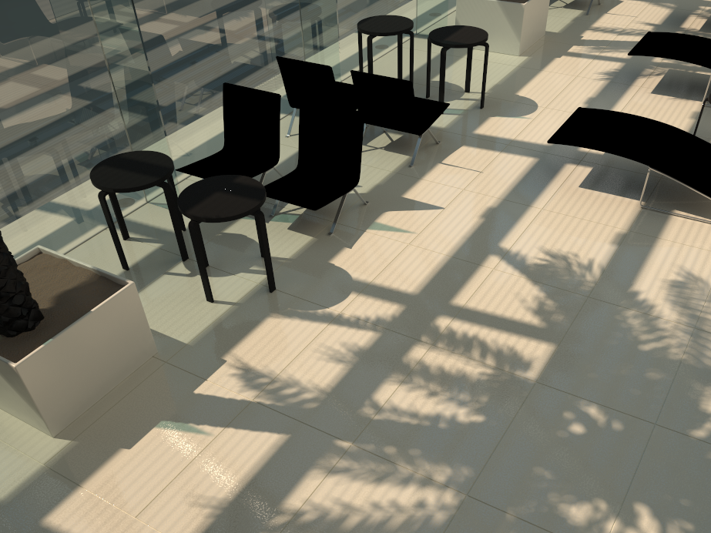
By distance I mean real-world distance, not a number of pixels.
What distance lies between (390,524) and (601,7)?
34.2ft

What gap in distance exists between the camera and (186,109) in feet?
23.6

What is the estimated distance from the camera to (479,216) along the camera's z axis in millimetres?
6528

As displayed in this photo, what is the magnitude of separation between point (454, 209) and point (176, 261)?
265cm

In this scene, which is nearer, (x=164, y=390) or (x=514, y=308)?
(x=164, y=390)

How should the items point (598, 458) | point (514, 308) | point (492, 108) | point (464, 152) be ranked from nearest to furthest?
point (598, 458) < point (514, 308) < point (464, 152) < point (492, 108)

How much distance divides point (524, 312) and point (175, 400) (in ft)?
8.97

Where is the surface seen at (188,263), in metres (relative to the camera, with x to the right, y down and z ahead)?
(-1.48, -0.02, 6.08)

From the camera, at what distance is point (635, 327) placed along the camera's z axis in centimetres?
508

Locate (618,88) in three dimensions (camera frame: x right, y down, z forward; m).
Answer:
(3.28, -2.17, 8.90)

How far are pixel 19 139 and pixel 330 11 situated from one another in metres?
3.90

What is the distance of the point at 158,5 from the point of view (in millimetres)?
6631

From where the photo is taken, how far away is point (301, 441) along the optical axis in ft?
14.0

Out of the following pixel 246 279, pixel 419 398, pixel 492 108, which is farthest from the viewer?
pixel 492 108

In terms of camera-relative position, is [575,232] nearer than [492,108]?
Yes

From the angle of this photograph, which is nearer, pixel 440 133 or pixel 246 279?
pixel 246 279

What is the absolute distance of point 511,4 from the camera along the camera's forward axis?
32.0 ft

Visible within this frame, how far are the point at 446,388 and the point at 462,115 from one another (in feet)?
15.3

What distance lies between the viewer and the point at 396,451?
417cm

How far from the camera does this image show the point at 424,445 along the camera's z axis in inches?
165

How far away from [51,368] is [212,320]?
4.56 feet

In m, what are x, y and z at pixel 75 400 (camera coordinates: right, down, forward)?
(-1.90, 0.90, 4.49)

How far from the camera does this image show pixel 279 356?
4990 mm
